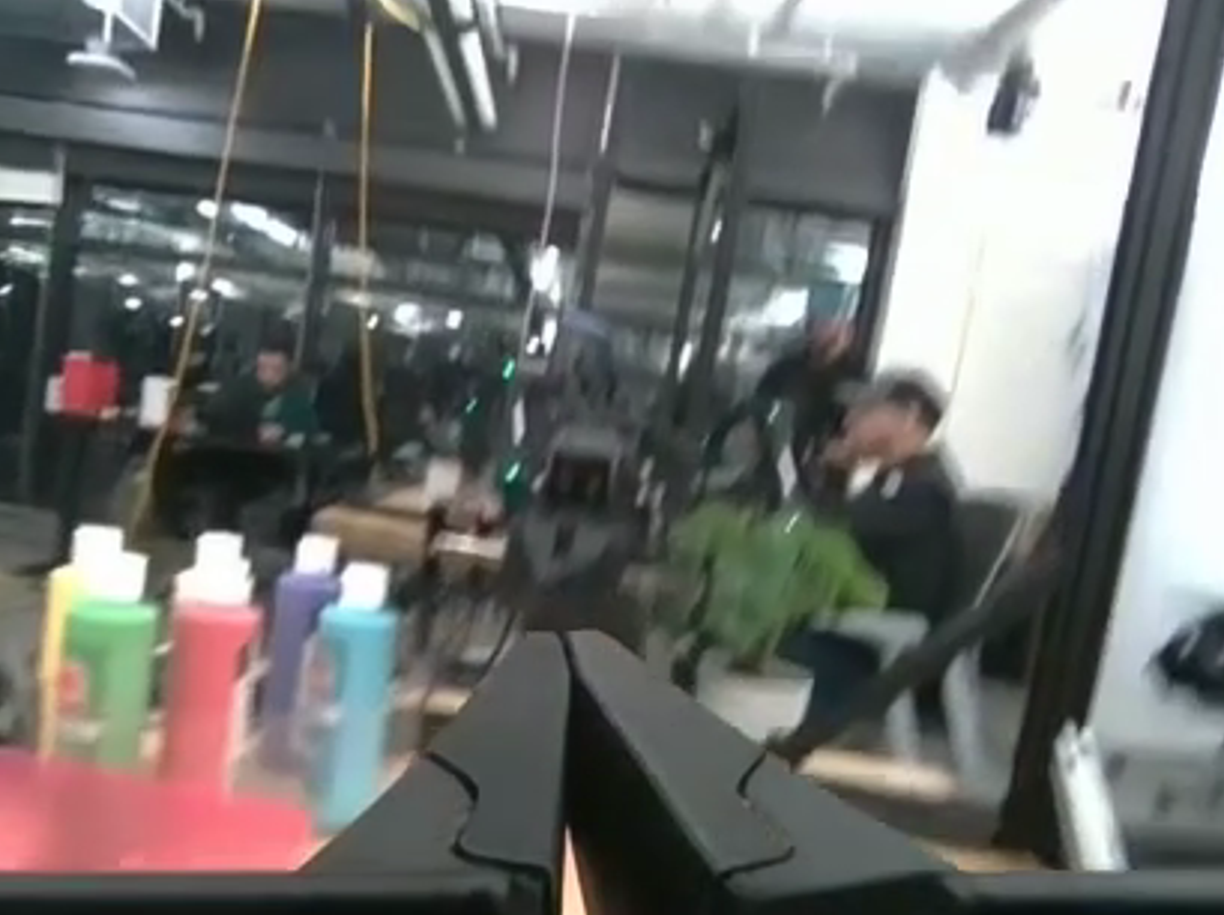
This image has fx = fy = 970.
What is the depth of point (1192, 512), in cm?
346.1
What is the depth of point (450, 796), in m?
0.068
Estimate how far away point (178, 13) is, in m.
4.510
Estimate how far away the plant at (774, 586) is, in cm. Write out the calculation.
Physical span ~ 12.1 cm
Endpoints: (768, 653), (782, 513)
Span in the image = sqrt((782 - 768)**2 + (653 - 513)**2) = 141 px
Distance from the camera = focal length * physical span / span in the image = 970 * 12.1 / 141 = 83.2 cm
